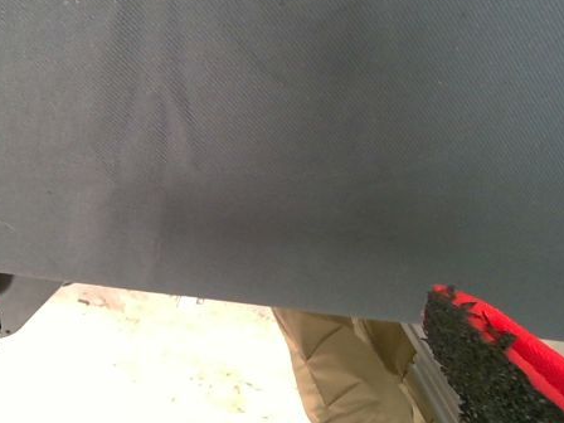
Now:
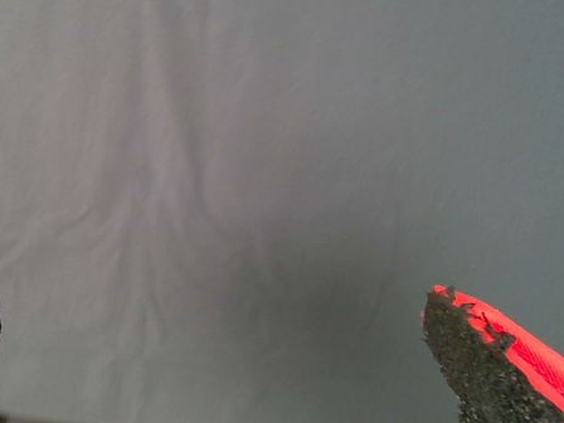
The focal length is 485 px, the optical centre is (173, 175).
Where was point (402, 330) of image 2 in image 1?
out of view
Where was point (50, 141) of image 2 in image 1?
out of view
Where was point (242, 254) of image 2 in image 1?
[349, 10]
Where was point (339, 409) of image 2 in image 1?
[460, 267]
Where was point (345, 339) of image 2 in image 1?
[499, 165]
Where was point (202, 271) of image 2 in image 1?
[270, 42]
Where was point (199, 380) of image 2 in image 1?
[251, 224]
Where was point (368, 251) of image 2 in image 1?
out of view
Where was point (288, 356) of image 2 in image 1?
[400, 191]
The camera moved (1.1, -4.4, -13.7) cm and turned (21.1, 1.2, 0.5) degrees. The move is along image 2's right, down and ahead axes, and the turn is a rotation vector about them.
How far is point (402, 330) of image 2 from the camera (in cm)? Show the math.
In image 1: out of view, so can't triangulate
Estimated depth ≈ 31.7 cm
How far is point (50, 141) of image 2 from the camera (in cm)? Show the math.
In image 1: out of view, so can't triangulate
Estimated depth ≈ 30.0 cm
